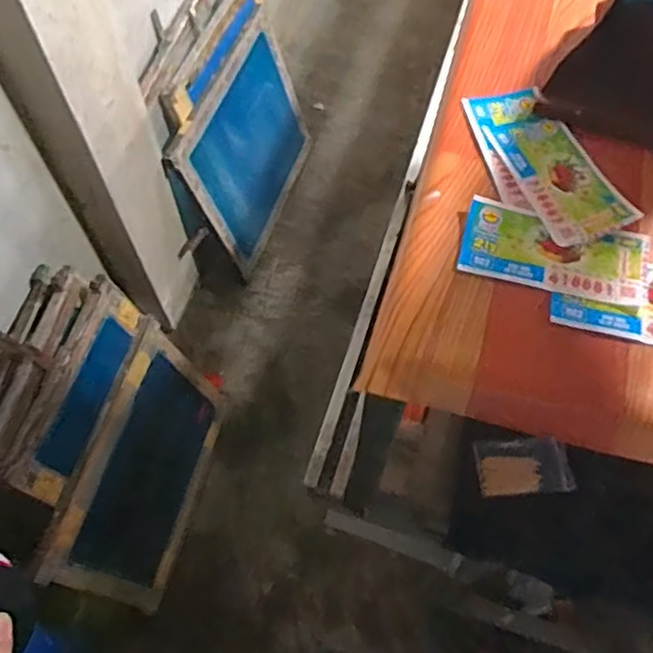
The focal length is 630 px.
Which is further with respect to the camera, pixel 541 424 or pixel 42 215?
pixel 42 215

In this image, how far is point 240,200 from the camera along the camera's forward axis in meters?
1.78

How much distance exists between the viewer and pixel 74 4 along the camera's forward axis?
1039mm

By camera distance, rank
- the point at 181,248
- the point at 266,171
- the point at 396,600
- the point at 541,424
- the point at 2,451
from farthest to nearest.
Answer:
the point at 266,171 > the point at 181,248 > the point at 396,600 > the point at 2,451 > the point at 541,424

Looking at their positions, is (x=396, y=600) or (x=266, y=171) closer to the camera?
(x=396, y=600)

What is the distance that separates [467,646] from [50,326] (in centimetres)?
108.4

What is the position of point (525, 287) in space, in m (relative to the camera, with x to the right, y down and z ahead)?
(0.133, -0.026, 0.421)

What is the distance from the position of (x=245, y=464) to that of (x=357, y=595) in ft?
1.47

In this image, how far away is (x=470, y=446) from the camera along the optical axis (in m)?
0.79

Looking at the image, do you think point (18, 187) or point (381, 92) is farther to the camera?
point (381, 92)

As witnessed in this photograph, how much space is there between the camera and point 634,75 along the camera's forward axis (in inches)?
19.57

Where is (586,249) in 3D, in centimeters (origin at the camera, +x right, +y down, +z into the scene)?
(17.9, -5.3, 43.4)

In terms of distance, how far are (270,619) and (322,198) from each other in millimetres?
1292

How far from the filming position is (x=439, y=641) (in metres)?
1.38

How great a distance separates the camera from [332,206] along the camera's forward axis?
202.3 cm

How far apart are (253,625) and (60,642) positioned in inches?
17.65

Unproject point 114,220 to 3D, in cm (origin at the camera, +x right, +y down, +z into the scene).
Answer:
(-45.6, -22.8, 135.6)

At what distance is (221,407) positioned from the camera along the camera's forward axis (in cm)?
164.9

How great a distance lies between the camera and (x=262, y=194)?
1919 mm

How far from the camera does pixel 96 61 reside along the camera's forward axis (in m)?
1.14

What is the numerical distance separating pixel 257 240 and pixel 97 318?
0.75 meters

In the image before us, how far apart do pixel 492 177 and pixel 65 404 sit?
1026mm

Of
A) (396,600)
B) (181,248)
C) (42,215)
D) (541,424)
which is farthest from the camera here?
(181,248)
